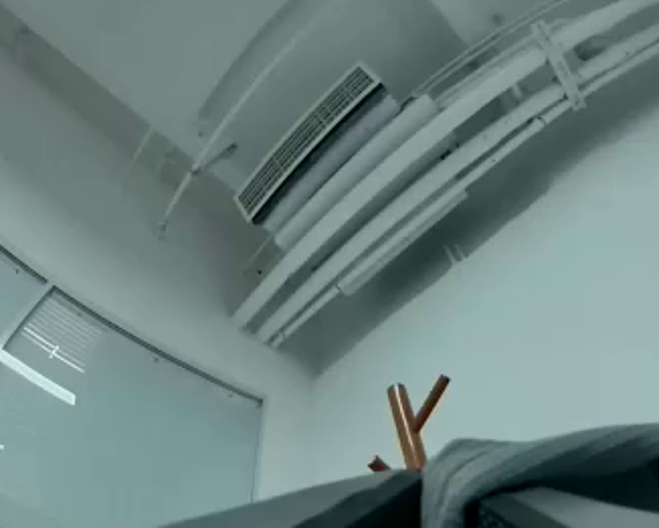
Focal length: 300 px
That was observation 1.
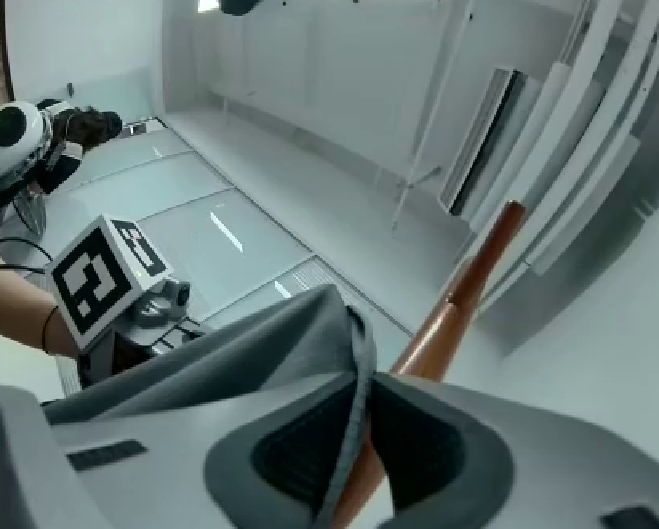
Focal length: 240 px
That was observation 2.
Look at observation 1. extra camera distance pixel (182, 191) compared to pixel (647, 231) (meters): 0.82
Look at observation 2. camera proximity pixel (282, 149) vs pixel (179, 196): pixel (179, 196)
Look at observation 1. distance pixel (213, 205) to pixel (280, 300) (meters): 0.83
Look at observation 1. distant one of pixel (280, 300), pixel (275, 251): pixel (275, 251)
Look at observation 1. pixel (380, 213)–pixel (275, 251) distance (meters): 0.78
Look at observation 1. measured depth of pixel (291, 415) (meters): 1.46
